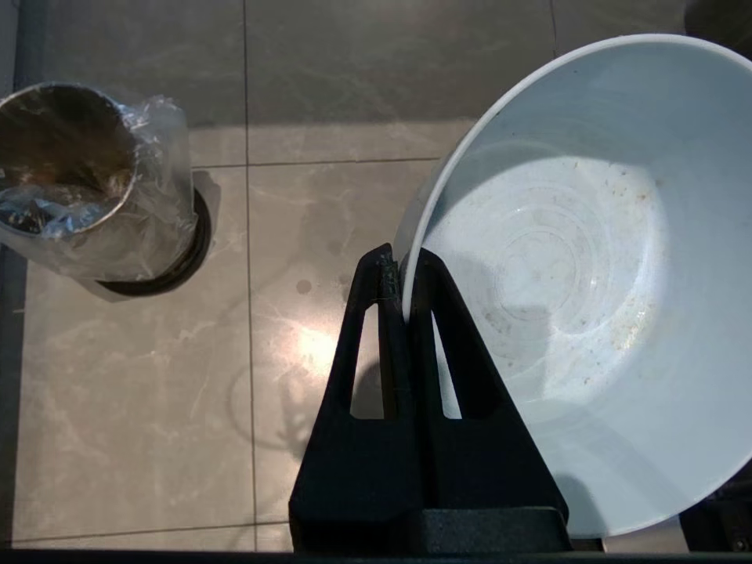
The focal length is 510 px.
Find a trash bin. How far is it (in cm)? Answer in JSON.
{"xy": [70, 176], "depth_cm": 69.8}
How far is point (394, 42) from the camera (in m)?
0.950
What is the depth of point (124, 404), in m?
0.813
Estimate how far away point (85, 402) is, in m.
0.810
